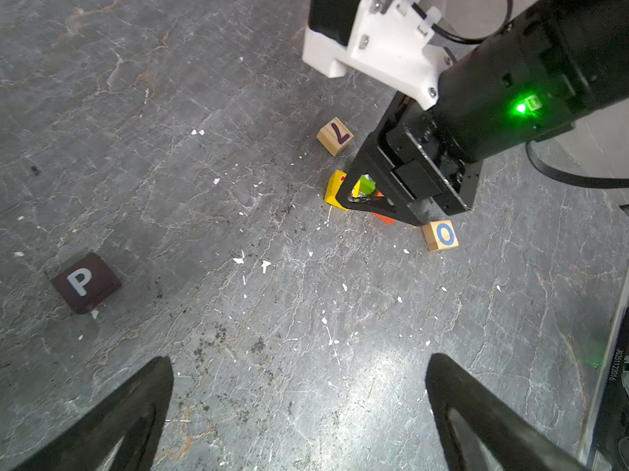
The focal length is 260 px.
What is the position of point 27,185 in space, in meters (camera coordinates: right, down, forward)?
(-0.229, -0.037, 0.195)

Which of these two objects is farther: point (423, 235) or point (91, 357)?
point (423, 235)

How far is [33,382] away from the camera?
17.0 centimetres

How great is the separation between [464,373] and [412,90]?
0.135 meters

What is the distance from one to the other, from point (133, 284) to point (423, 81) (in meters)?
0.245

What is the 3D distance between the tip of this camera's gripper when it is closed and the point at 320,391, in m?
0.156

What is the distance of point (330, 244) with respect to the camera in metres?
0.271

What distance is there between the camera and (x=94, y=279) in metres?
0.184

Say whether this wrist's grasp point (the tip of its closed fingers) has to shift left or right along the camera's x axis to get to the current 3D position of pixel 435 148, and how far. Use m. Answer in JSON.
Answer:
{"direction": "right", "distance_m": 0.074}

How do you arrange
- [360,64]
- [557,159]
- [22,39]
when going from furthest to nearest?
[557,159] → [22,39] → [360,64]

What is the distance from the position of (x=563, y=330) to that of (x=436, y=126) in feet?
1.134

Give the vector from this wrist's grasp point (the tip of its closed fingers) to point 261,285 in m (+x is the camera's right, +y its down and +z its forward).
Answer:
(-0.043, -0.005, 0.140)

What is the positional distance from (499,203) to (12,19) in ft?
1.881

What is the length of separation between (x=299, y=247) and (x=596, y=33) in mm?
215

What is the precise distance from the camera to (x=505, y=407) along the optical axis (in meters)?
0.073

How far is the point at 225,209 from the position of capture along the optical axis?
24.4 centimetres

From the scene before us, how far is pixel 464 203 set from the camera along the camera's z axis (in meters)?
0.158

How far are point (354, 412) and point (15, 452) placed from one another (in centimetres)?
23.5

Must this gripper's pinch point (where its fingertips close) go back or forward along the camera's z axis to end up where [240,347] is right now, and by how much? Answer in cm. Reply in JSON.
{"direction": "forward", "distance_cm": 12.1}

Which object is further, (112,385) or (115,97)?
(115,97)

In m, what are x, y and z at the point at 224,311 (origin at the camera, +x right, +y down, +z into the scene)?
(-0.077, 0.060, 0.221)

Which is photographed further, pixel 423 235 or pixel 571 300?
pixel 571 300

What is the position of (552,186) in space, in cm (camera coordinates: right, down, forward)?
(36.3, -7.1, 42.3)

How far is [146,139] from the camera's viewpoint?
23.6 centimetres

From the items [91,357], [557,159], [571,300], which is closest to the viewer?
[91,357]

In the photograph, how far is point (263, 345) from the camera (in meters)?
0.225

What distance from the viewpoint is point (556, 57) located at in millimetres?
116
